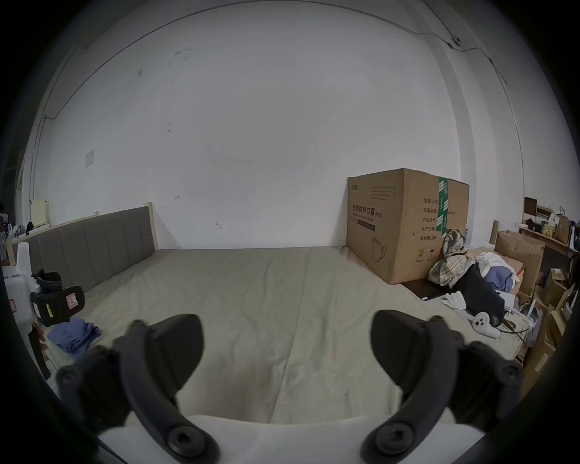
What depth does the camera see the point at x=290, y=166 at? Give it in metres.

Somewhere near 1.102 m.

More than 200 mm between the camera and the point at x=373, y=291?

Yes.

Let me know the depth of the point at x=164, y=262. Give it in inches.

Looks like 34.8 in.

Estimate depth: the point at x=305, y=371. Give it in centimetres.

The point at x=305, y=371 sits about 29.9 cm away.

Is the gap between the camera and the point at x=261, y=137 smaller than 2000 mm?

Yes.

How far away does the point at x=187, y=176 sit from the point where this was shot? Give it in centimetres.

106.2 cm, roughly.

